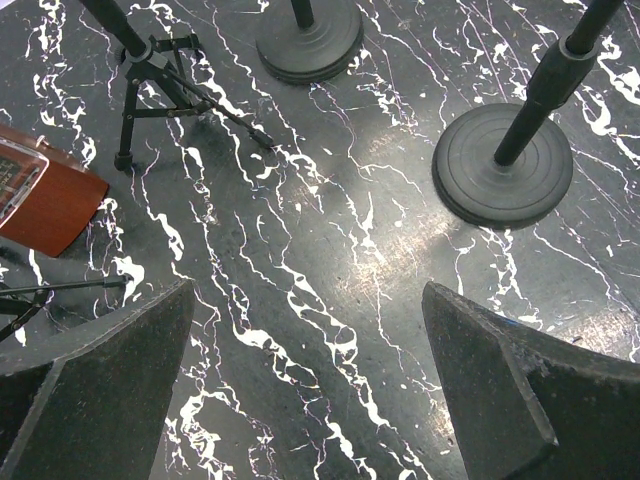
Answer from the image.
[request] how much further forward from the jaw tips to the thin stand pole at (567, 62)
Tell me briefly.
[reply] Looks like 0.113m.
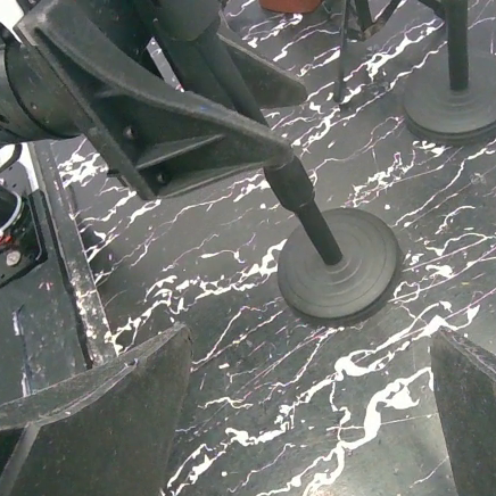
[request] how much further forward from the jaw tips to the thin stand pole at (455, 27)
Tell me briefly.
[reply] Looks like 0.305m.
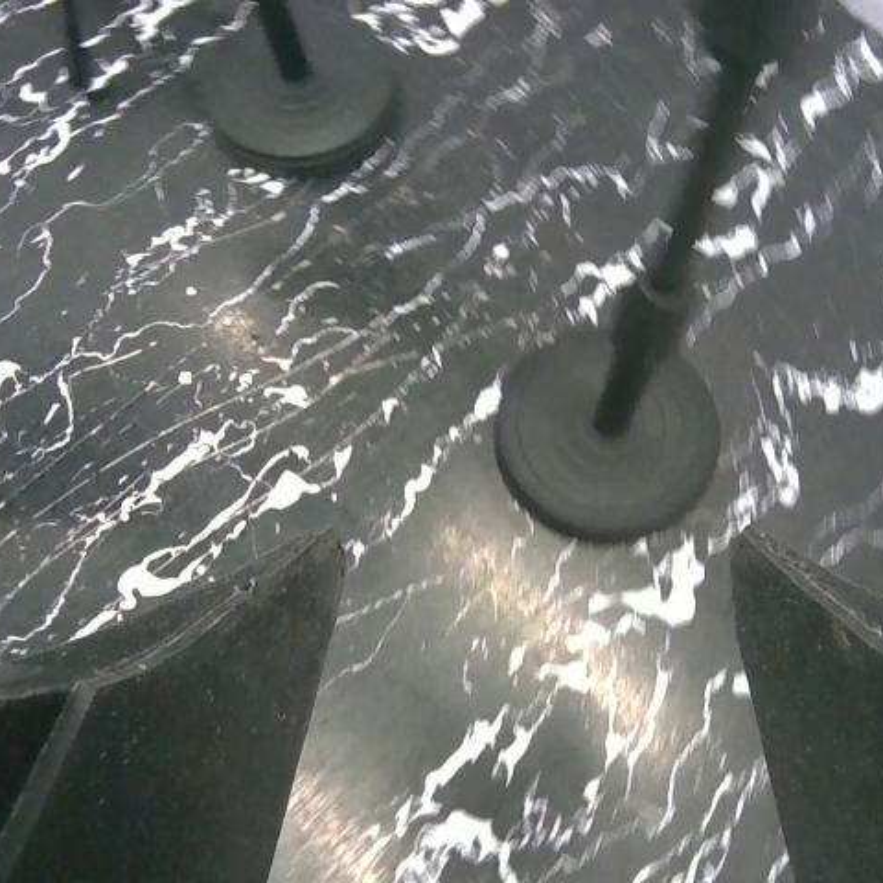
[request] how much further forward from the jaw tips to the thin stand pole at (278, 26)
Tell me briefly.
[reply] Looks like 0.315m.
